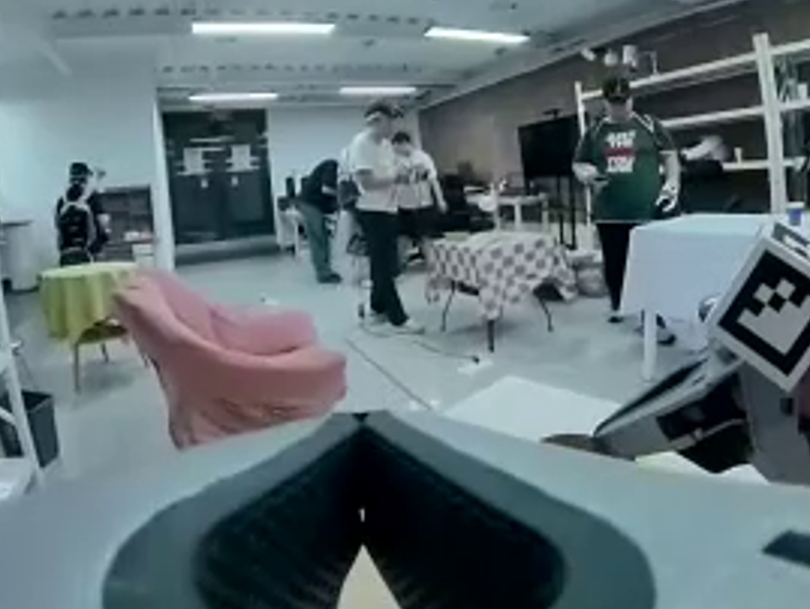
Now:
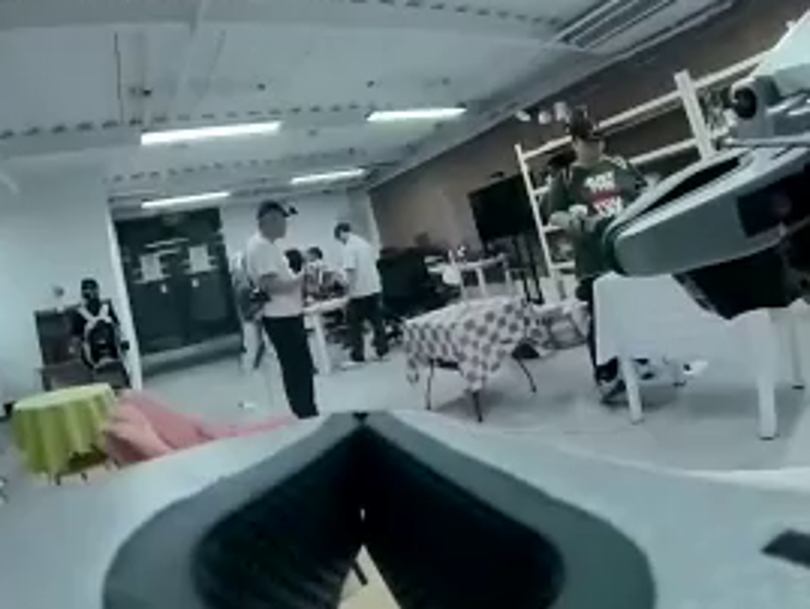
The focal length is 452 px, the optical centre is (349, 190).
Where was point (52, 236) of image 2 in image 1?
[98, 121]
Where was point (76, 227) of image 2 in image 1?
[123, 114]
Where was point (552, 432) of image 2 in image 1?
[561, 381]
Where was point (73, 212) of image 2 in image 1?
[121, 99]
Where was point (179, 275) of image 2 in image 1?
[220, 172]
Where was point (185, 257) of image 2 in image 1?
[228, 155]
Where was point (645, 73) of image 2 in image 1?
[723, 30]
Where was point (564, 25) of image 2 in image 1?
out of view
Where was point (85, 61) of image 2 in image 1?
out of view
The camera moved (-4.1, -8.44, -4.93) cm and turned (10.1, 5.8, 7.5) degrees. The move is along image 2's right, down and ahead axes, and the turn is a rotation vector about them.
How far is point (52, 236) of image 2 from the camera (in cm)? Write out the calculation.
Match in image 1: (98, 121)
Lens distortion: too large to triangulate
Depth by eye ≈ 425.8 cm
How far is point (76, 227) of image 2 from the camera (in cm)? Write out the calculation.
Match in image 1: (123, 114)
Lens distortion: too large to triangulate
Depth by eye ≈ 440.1 cm
